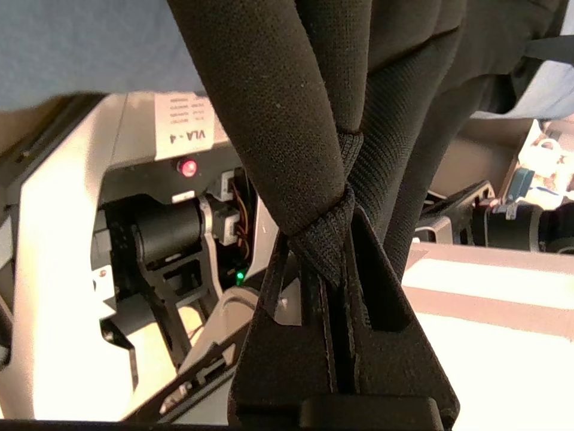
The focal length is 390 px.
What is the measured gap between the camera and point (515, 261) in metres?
0.364

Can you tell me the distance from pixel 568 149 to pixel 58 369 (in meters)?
1.681

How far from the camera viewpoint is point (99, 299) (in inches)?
24.14

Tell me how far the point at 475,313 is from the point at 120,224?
52.7 cm

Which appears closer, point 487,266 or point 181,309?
point 487,266

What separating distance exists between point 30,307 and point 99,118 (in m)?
0.262

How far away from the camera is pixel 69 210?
49.0 cm

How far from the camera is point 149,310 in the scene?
28.12 inches

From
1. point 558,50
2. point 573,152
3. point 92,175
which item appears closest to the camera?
point 558,50

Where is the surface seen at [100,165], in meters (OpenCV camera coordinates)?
(-0.238, -0.063, 0.497)

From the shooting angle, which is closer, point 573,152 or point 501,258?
point 501,258

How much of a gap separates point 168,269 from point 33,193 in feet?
0.922

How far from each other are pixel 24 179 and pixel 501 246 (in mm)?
648

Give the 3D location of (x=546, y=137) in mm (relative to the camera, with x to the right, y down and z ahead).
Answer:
(884, -267, 1338)

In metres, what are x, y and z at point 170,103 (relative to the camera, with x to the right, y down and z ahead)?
(-0.161, -0.153, 0.537)

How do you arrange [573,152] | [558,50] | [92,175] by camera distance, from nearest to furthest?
[558,50] < [92,175] < [573,152]

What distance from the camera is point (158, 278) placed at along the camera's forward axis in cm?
68.5

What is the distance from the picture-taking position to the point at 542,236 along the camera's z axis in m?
0.560

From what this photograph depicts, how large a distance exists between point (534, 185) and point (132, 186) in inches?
52.11

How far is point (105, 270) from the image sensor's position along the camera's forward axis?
608 millimetres

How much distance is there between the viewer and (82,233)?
513 millimetres

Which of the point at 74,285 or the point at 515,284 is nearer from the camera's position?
the point at 515,284

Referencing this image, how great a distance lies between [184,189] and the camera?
24.52 inches
